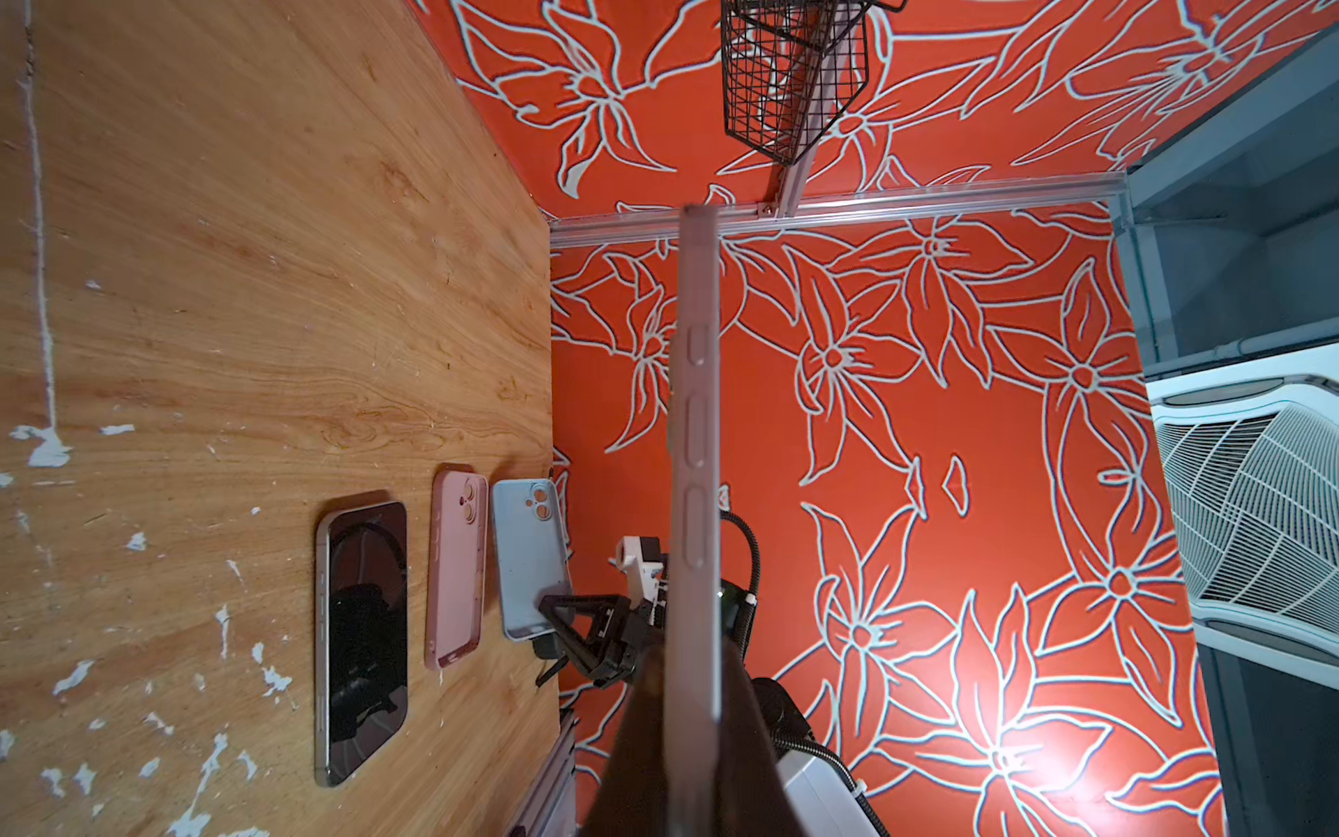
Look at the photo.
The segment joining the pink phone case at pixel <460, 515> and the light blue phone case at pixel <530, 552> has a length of 9.9cm.
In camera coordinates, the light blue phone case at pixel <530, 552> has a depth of 50.0cm.
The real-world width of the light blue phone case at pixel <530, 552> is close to 7.0cm.
